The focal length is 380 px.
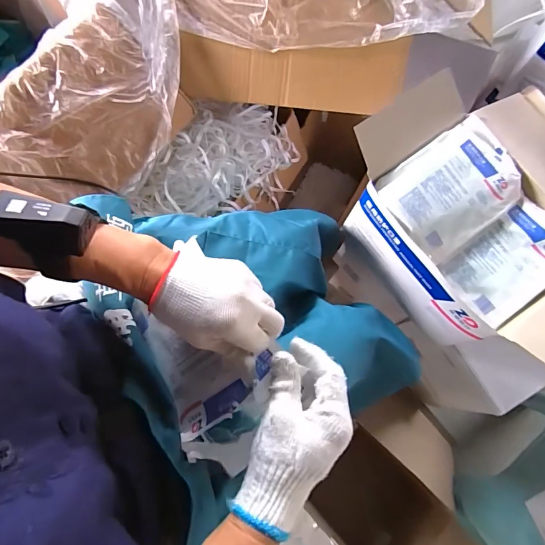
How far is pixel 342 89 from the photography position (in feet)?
2.000

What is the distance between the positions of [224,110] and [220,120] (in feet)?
0.086

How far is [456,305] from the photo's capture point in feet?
1.605

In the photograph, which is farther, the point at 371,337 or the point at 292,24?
the point at 292,24

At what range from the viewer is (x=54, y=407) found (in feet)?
0.750

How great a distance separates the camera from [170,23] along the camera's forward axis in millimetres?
578

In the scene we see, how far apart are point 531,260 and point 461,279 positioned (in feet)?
0.316

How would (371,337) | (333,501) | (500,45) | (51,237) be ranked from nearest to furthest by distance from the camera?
1. (51,237)
2. (371,337)
3. (333,501)
4. (500,45)

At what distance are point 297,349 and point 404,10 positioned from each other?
1.716 feet

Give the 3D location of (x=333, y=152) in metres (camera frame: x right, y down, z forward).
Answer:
(0.163, -0.321, 1.008)

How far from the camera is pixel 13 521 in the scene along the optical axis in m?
0.172

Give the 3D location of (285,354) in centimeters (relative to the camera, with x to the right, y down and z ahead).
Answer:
(1.2, 7.4, 33.6)

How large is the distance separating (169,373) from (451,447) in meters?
0.750

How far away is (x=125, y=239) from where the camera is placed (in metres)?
0.330

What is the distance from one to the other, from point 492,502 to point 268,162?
0.729 meters

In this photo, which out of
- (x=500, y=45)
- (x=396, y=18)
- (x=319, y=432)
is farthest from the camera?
(x=500, y=45)

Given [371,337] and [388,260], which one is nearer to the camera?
[371,337]

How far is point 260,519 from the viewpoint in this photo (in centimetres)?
29.1

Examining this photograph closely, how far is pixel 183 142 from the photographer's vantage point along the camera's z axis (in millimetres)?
645

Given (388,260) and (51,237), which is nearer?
(51,237)

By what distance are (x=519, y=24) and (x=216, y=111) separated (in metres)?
0.972

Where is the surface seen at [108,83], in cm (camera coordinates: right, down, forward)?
(-24.1, -27.8, 55.2)

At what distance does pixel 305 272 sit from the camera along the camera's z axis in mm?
526
